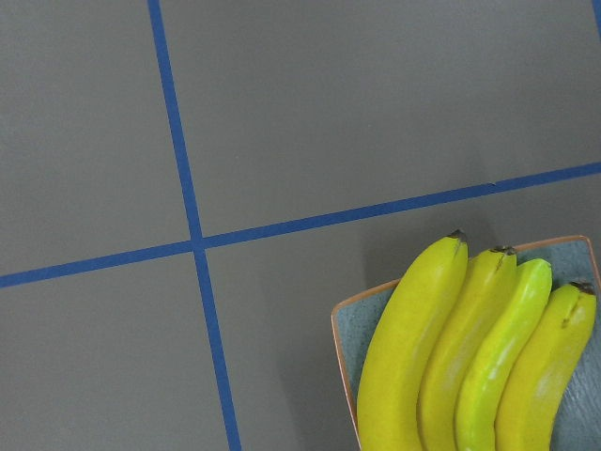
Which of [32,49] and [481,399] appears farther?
[32,49]

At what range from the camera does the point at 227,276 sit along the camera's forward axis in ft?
1.256

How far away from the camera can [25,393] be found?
0.371m

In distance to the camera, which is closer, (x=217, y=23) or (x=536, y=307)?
(x=536, y=307)

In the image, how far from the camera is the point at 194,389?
14.89 inches

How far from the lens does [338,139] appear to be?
392mm

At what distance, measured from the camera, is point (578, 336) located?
31.3 cm

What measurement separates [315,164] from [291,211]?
0.154 ft

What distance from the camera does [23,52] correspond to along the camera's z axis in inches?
15.03

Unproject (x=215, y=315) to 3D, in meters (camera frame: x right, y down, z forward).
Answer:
(-0.074, 0.077, 0.382)

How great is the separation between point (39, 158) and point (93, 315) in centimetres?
14.4

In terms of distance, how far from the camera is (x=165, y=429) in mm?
376

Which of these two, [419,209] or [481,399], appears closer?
[481,399]

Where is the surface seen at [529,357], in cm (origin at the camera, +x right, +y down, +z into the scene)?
(16.5, 9.4, 31.4)

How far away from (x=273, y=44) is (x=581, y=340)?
13.57 inches

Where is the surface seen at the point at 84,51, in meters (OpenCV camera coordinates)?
(-0.191, -0.156, 0.384)

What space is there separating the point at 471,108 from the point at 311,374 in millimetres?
280

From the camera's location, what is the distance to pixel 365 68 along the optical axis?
39.5 cm

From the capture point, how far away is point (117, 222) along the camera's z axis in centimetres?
38.0

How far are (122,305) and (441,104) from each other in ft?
1.101

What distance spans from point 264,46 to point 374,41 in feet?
0.328
